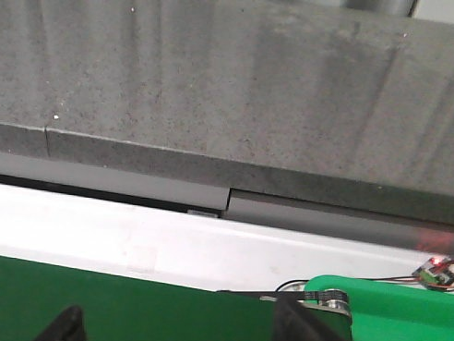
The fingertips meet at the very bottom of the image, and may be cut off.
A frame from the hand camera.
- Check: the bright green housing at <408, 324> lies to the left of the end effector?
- No.
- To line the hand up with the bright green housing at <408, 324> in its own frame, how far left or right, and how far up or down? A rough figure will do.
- Right by 9 in, down by 8 in.
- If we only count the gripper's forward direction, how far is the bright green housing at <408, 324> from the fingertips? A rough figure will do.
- About 12 in.
